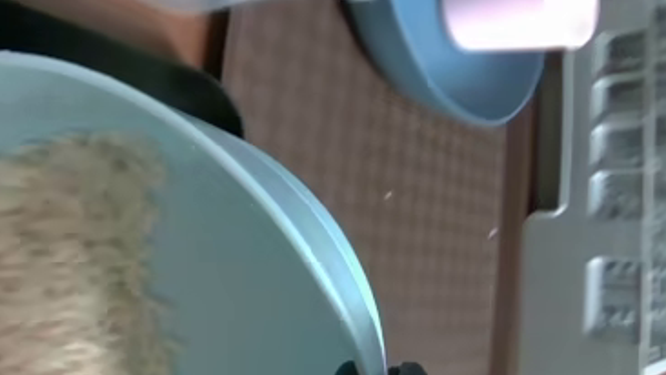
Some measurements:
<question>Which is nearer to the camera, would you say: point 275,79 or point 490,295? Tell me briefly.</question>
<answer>Looks like point 275,79.</answer>
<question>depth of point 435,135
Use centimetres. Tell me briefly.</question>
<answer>I'd say 40.1cm.</answer>
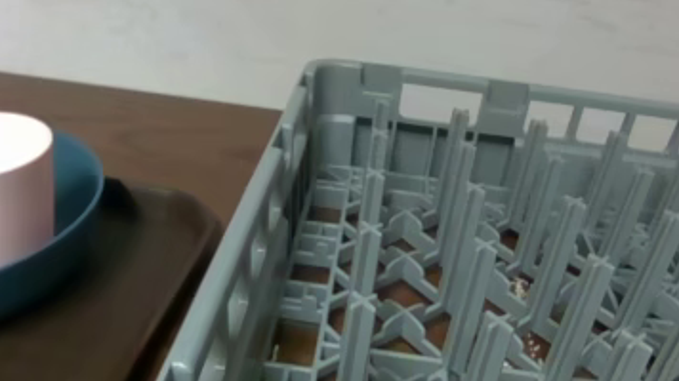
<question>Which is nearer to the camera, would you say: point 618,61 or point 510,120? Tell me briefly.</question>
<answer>Looks like point 510,120.</answer>
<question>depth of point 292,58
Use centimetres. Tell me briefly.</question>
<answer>I'd say 58.9cm.</answer>
